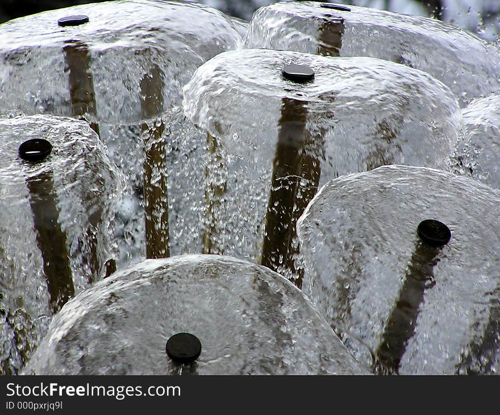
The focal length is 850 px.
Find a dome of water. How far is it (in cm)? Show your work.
Pixel: (201, 309)
Edges: (53, 323), (329, 326)
Span in pixels = sqrt((329 - 53)**2 + (326 - 323)**2) = 276 px
Actual span ~ 42.5 cm
Depth = focal length * actual span / span in pixels = 850 * 42.5 / 276 = 130.9 cm
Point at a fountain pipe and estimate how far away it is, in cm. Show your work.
Pixel: (290, 187)
Edges: (281, 271), (290, 78)
Span in pixels = sqrt((290 - 281)**2 + (271 - 78)**2) = 193 px
Actual span ~ 40.1 cm
Depth = focal length * actual span / span in pixels = 850 * 40.1 / 193 = 176.6 cm
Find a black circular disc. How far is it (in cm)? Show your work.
Pixel: (433, 232)
Edges: (418, 226), (449, 239)
Span in pixels = sqrt((449 - 418)**2 + (239 - 226)**2) = 34 px
Actual span ~ 5.7 cm
Depth = focal length * actual span / span in pixels = 850 * 5.7 / 34 = 142.5 cm
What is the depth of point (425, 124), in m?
1.767
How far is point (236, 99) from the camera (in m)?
1.738
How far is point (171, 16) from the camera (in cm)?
219.6
